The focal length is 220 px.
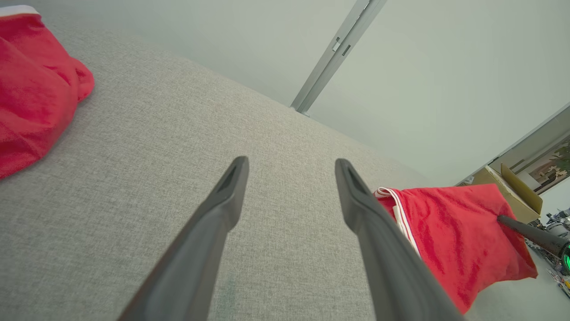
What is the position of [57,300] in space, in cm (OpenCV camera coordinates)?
(-11.8, 7.6, 10.4)

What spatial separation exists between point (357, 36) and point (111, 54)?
58.6 centimetres

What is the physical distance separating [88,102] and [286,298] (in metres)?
0.235

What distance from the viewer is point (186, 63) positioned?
0.329 metres

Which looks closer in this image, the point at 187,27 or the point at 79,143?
the point at 79,143

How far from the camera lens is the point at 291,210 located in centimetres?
22.3

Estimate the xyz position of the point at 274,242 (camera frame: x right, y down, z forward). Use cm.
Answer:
(-0.9, 7.7, 19.0)

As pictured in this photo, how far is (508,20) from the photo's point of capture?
0.597m

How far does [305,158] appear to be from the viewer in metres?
0.302

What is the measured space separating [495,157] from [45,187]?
1396mm

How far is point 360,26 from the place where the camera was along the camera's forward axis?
59.4cm

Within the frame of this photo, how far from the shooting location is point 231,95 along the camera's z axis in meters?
0.323

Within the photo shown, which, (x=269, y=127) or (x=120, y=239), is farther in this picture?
(x=269, y=127)

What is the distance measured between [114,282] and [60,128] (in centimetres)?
11.3

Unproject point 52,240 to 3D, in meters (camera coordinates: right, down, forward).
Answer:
(-0.133, 0.050, 0.117)

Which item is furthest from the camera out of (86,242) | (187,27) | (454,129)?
(454,129)

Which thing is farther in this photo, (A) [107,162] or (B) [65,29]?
(B) [65,29]

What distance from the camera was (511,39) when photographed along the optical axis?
24.99 inches

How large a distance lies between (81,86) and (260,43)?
1.566ft

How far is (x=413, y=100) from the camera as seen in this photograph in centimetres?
75.6

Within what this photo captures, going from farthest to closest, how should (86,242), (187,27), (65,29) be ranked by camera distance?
(187,27) > (65,29) > (86,242)

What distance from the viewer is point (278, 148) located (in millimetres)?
286

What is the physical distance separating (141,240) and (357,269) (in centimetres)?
19.3
